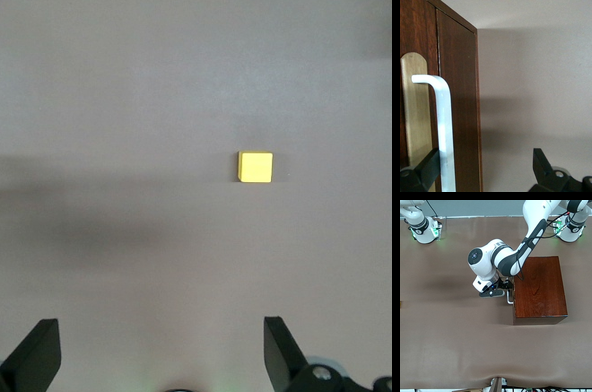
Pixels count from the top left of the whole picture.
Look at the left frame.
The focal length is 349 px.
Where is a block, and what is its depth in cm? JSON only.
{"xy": [255, 167], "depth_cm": 57.8}
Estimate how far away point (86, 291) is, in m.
0.682
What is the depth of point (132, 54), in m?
0.592
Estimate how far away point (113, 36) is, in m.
0.587
